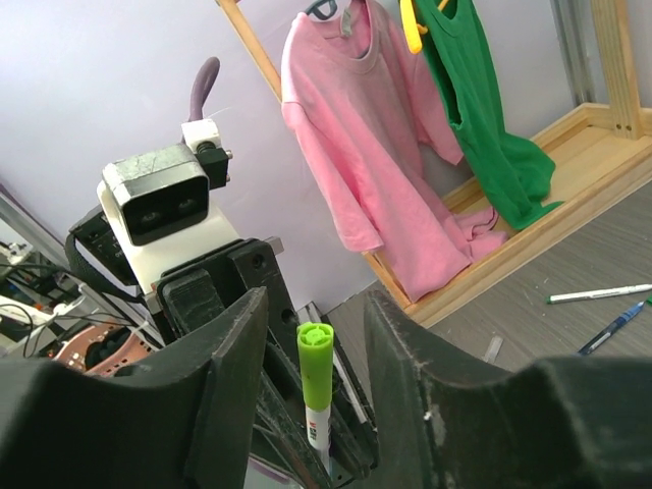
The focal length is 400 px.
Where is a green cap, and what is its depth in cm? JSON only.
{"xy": [316, 336], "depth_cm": 12.8}
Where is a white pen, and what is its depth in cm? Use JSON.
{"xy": [621, 290], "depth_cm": 53.0}
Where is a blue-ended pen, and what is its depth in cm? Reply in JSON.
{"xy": [633, 311], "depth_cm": 50.1}
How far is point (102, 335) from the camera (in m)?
0.975
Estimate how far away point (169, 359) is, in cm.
8.0
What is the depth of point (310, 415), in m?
0.154
